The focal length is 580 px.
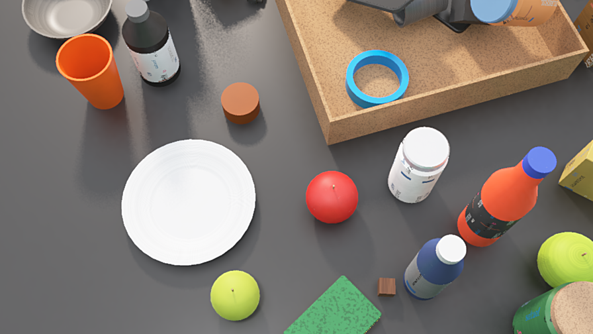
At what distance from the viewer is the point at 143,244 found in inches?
31.20

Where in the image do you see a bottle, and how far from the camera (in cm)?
(435, 267), 66.0 cm

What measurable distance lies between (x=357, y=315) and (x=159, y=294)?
267 millimetres

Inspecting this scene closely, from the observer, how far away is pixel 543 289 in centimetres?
78.4

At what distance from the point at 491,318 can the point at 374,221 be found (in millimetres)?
200

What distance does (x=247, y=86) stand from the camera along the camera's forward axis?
0.88 meters

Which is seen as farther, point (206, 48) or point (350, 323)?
point (206, 48)

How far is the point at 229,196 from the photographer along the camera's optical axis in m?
0.83

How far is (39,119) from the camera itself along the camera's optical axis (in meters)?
0.89

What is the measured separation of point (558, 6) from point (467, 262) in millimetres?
417

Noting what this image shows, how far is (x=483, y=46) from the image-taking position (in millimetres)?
937

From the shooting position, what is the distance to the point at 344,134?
85.2cm

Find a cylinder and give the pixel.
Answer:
[240,103]

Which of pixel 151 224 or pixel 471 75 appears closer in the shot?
pixel 151 224

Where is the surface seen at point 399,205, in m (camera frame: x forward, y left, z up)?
(0.833, -0.148, -0.056)

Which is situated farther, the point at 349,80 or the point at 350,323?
the point at 349,80

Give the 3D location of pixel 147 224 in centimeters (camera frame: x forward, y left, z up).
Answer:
(81.2, 20.8, -8.1)

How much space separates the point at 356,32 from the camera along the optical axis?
0.95 metres

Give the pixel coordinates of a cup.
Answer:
(88, 63)

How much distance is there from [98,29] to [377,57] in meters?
0.46
